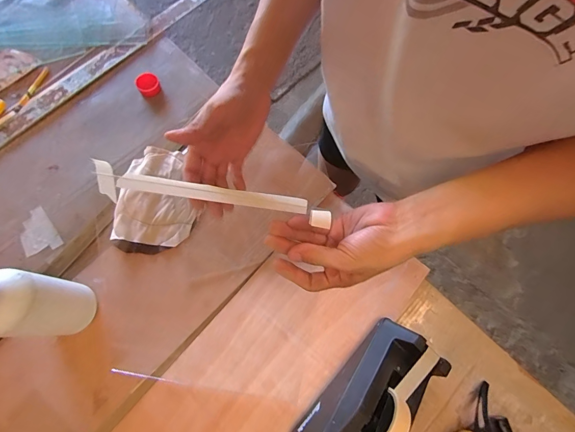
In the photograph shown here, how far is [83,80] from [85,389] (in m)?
0.523

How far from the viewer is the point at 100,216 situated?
52.4cm

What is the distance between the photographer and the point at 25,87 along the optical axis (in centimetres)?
59.5

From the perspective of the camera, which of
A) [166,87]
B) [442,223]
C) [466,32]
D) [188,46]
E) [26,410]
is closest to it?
[466,32]

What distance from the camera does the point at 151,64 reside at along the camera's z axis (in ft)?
2.048

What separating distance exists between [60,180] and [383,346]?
1.828ft

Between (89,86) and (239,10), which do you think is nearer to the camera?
(89,86)

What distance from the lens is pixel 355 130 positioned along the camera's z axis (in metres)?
0.448

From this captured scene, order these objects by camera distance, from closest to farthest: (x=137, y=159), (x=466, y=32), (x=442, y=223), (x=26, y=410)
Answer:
(x=466, y=32), (x=442, y=223), (x=26, y=410), (x=137, y=159)

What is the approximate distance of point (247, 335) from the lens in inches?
18.94

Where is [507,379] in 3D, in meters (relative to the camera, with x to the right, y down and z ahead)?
(0.311, 0.229, 0.484)

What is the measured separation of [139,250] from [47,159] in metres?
0.239

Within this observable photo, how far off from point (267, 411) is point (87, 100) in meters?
0.594

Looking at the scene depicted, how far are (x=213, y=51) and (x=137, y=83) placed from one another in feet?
3.946

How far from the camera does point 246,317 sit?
488 millimetres

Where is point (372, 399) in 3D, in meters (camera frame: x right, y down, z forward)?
(0.096, 0.207, 0.390)

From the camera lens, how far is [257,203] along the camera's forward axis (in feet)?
1.104

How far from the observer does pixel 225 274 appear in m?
0.504

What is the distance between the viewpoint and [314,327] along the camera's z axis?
48.8 centimetres

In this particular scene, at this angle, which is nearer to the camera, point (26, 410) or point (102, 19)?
point (26, 410)

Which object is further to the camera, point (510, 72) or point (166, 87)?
point (166, 87)

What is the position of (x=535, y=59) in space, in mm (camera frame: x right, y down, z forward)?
(165, -105, 218)

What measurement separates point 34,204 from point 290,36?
18.75 inches
